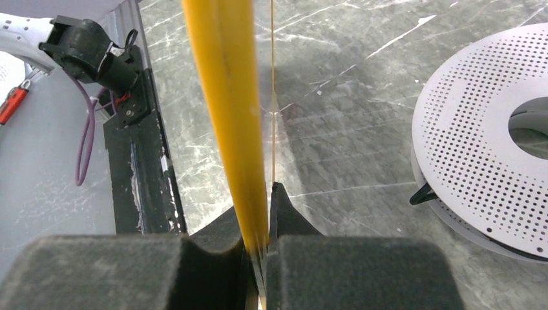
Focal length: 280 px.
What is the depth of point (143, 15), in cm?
65.3
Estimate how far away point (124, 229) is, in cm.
43.8
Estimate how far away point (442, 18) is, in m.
0.354
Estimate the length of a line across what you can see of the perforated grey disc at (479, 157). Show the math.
Real size ≈ 19.0 cm
Opposite edges: (479, 41), (479, 244)
Size in the image = 244 - 41 = 203 px
